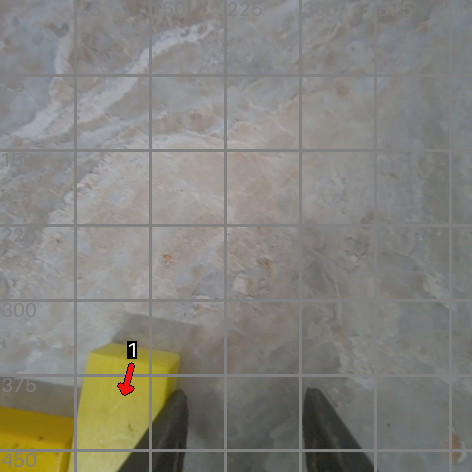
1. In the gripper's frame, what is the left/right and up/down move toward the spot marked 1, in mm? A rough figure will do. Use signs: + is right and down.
(-41, -9)
